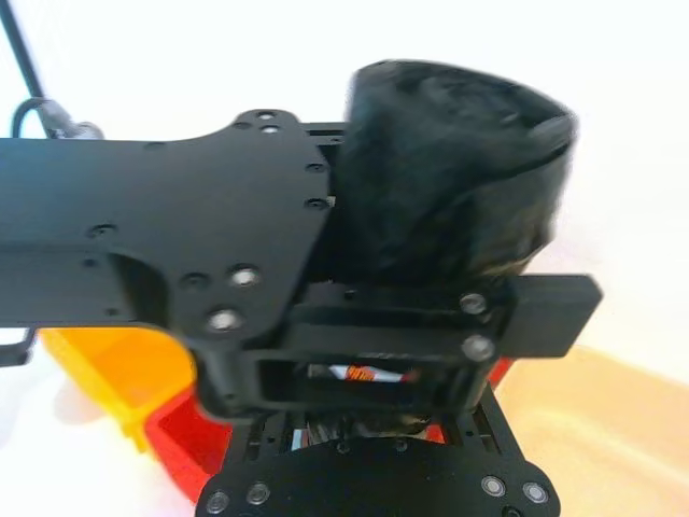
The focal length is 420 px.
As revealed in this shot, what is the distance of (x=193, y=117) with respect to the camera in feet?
1.736

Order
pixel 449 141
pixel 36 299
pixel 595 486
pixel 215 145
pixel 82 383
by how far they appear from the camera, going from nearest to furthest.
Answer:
pixel 449 141
pixel 36 299
pixel 215 145
pixel 595 486
pixel 82 383

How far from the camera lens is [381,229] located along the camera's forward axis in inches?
3.42

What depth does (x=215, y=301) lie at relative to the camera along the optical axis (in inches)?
3.30

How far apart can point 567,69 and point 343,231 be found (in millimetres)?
278

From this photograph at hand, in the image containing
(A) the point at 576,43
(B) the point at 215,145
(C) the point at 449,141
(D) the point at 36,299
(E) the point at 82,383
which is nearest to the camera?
(C) the point at 449,141

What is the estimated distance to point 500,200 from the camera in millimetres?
77

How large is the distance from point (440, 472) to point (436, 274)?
0.134 ft

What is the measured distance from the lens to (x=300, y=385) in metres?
0.087

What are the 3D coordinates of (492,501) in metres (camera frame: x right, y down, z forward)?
(0.028, 0.047, 0.081)

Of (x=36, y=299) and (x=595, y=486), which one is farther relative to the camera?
(x=595, y=486)

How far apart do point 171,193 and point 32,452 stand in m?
0.369

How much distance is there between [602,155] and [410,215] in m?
0.298

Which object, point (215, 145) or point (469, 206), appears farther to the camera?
point (215, 145)

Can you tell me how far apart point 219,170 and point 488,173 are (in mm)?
77

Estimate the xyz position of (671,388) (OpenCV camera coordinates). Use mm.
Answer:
(240, 96, 309)

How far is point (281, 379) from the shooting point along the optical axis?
3.53 inches

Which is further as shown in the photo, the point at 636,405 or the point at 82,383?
the point at 82,383

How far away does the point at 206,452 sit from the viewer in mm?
343

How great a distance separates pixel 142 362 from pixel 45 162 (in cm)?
36.1

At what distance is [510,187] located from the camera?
0.076m

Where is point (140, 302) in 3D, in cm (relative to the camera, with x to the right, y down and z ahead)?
(-5.1, 1.1, 10.4)

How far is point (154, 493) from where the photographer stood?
32.2 centimetres
